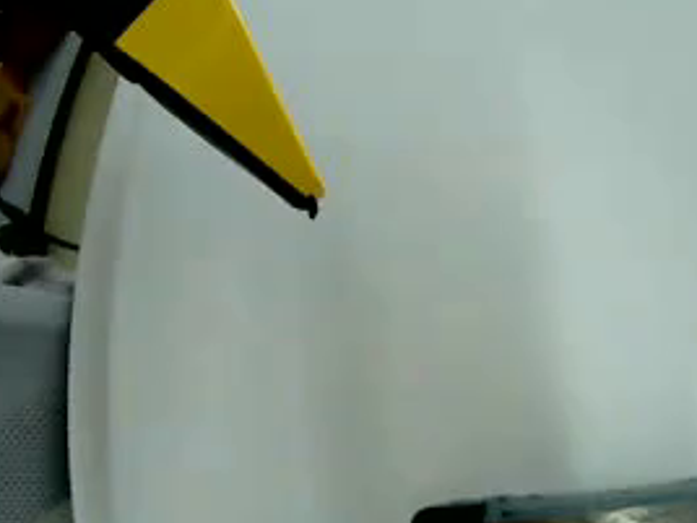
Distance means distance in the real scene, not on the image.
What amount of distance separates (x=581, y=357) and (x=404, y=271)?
0.239ft

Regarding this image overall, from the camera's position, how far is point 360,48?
10.19 inches

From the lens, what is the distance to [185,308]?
23.9 cm

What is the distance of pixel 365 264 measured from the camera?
215mm

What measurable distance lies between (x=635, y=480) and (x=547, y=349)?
55 mm

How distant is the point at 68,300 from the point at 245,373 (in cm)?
13.3

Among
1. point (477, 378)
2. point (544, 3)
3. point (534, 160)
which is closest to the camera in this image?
point (477, 378)

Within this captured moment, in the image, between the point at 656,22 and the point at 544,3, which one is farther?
the point at 544,3

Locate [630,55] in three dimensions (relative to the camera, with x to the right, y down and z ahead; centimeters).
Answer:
(11.5, -9.8, 21.2)

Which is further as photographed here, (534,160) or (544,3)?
(544,3)

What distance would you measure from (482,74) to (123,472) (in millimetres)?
235

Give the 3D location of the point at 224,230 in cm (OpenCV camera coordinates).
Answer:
(-5.6, -1.5, 24.6)

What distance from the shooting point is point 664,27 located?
0.697ft

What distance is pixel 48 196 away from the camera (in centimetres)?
147.5

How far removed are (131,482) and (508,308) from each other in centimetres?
17.9

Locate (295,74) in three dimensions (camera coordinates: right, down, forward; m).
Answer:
(-0.031, -0.094, 0.267)

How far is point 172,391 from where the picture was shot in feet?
0.749

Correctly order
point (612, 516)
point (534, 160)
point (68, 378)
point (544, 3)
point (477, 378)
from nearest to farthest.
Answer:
point (612, 516) → point (477, 378) → point (534, 160) → point (544, 3) → point (68, 378)

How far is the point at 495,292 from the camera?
0.194 meters

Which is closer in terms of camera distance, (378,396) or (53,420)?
(378,396)

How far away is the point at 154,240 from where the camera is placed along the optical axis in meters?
0.260

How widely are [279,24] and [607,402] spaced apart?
9.86 inches

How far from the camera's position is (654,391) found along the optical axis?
0.532 ft
